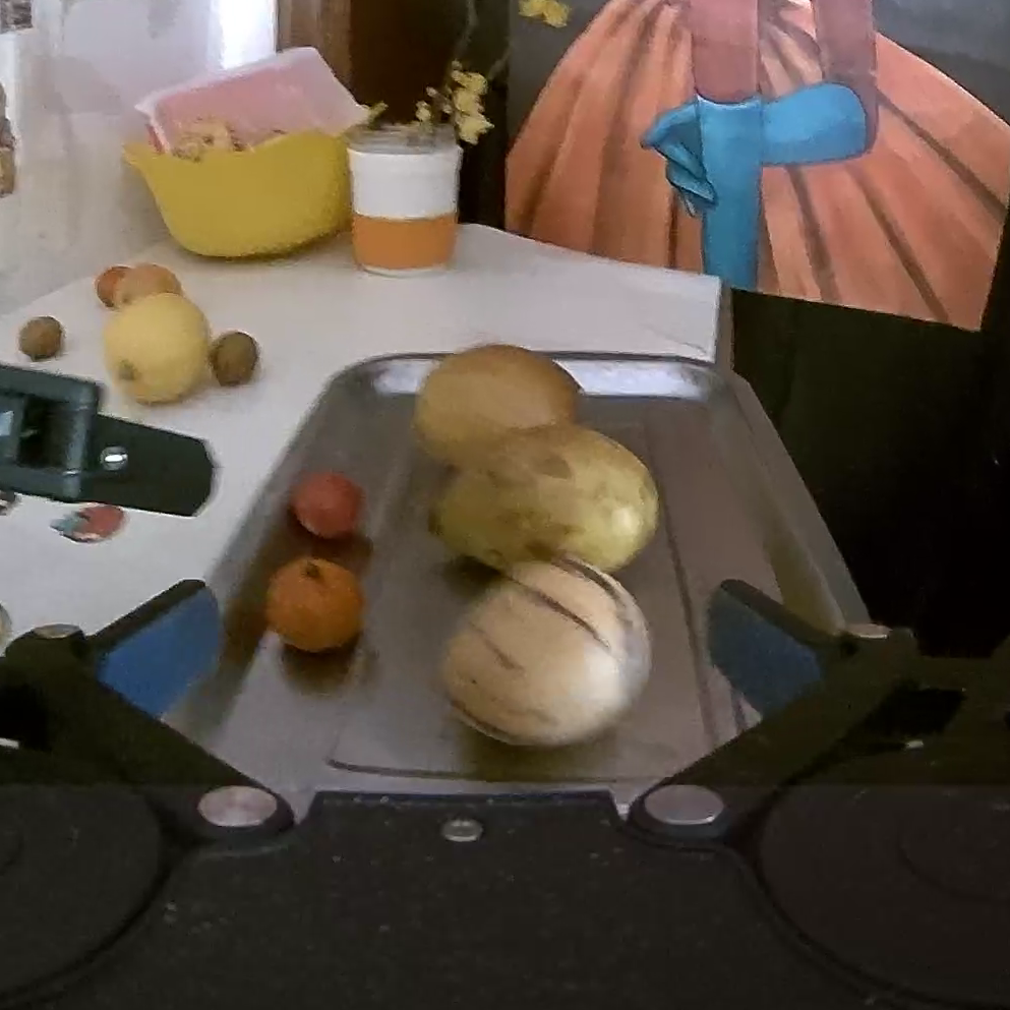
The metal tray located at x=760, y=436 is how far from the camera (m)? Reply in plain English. Looking through the camera, the metal tray located at x=760, y=436 is about 0.31 metres away.
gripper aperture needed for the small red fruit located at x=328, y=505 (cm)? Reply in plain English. To fit around the small red fruit located at x=328, y=505, the fingers should spread 3 centimetres.
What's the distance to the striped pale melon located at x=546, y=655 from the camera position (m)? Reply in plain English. From the viewpoint of this photo, the striped pale melon located at x=546, y=655 is 0.16 metres away.
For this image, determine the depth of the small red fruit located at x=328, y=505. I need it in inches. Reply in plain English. Seen from the camera, the small red fruit located at x=328, y=505 lies at a depth of 10 inches.
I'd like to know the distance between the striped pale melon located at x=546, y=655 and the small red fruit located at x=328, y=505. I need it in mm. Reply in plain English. From the striped pale melon located at x=546, y=655 to the small red fruit located at x=328, y=505 it is 124 millimetres.
